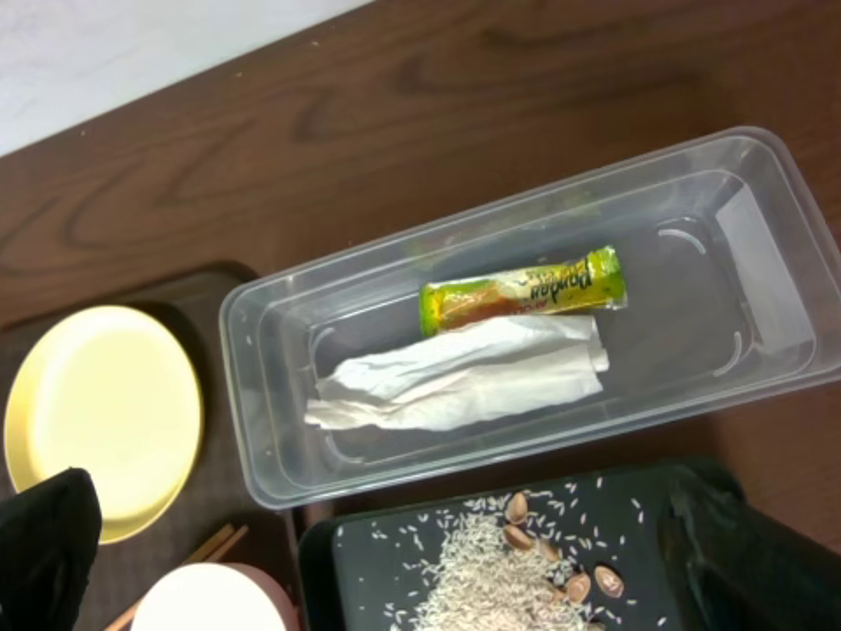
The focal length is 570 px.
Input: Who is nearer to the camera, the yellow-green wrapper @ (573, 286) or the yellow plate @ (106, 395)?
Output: yellow-green wrapper
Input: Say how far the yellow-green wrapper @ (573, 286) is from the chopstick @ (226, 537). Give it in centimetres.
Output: 30.6
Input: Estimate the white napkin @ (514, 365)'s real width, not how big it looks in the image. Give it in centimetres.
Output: 6.2
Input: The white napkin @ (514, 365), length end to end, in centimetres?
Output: 19.5
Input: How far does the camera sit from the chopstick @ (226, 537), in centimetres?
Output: 42.2
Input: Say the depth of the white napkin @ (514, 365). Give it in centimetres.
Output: 35.8
